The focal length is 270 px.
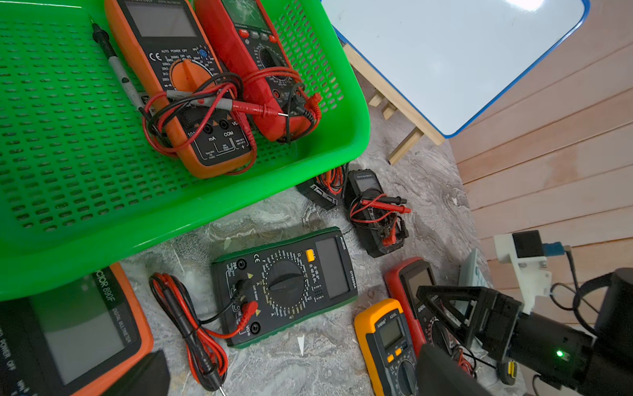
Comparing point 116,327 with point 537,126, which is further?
point 537,126

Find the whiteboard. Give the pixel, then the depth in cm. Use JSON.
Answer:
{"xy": [453, 48], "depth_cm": 37.9}

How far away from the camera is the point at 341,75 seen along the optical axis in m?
0.315

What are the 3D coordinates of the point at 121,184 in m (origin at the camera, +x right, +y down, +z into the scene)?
(-0.169, -0.011, 0.216)

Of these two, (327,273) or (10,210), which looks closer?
(10,210)

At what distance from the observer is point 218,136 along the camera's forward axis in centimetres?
24.7

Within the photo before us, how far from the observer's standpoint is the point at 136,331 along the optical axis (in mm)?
158

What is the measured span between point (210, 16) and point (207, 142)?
0.135m

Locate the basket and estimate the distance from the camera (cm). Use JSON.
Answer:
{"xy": [149, 233], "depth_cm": 13.7}

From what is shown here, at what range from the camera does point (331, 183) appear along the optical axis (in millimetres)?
327

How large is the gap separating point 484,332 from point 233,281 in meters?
0.276

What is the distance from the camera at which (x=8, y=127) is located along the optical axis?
18.2 centimetres

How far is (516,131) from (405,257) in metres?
0.412

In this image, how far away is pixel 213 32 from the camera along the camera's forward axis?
278 mm

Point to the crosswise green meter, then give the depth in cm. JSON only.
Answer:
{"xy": [284, 287], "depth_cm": 25.6}

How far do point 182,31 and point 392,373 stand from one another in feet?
1.327

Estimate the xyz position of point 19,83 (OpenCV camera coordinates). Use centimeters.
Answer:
(-23.5, -8.5, 19.2)

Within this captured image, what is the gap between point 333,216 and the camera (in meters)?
0.365

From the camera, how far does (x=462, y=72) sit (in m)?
0.397

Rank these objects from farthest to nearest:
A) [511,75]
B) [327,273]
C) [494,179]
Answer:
[494,179]
[511,75]
[327,273]
